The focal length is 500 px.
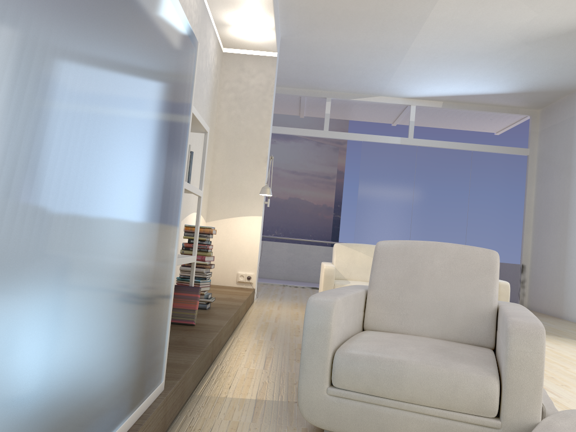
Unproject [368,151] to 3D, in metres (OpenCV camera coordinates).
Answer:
(1.46, -1.17, 9.04)

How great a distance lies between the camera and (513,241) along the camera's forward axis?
8929 mm

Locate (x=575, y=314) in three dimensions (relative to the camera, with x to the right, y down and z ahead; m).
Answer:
(4.22, 1.44, 7.32)

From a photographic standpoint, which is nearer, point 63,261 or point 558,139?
point 63,261

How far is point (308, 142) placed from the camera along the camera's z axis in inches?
604

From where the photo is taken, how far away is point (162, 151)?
1645mm

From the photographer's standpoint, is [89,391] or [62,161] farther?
[89,391]

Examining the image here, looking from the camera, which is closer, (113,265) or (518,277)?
(113,265)

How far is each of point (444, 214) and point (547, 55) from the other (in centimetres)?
319

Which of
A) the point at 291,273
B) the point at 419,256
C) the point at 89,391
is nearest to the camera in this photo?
the point at 89,391

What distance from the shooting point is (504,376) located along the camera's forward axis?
1820 mm

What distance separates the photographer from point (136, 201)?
1.42 m

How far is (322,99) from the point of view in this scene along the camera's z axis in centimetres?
933

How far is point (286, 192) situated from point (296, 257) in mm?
5043

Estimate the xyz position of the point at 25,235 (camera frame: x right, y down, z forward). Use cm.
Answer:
(-45, 3, 85)

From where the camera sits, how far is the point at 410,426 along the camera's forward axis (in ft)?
6.26

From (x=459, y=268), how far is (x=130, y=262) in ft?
5.57

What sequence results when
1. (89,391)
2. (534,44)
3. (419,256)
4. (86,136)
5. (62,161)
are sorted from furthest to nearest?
(534,44) > (419,256) > (89,391) > (86,136) > (62,161)

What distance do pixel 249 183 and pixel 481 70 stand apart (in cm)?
389

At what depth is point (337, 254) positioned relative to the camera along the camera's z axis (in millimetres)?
6410

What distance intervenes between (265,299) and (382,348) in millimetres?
4695

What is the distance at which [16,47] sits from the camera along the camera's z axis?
0.77 meters

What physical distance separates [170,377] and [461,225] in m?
7.74
